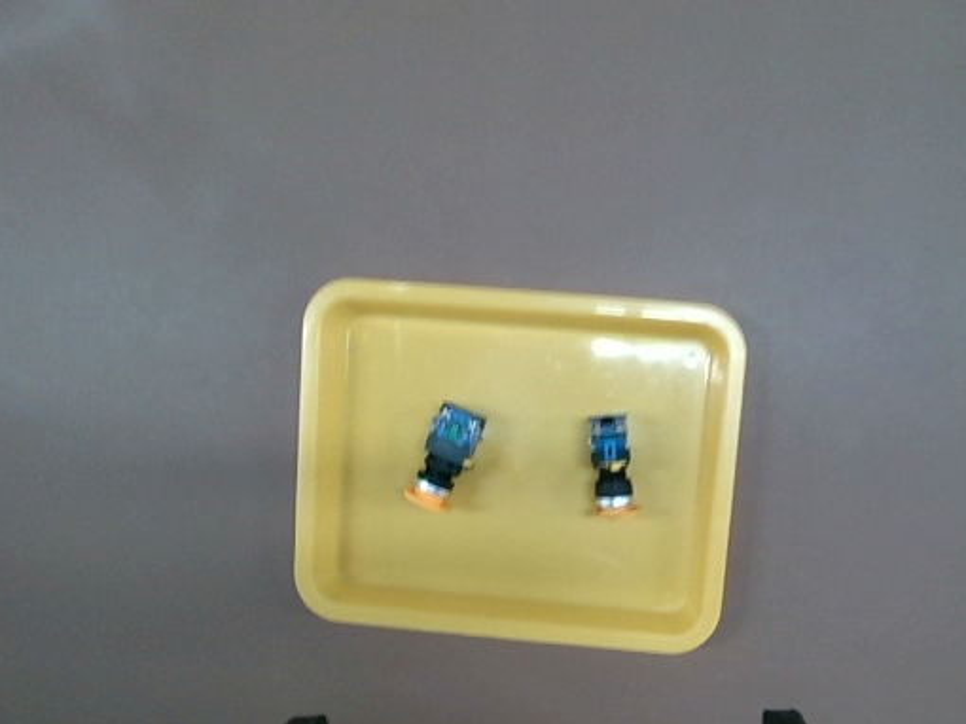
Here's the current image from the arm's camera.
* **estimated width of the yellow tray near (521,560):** 330 mm.
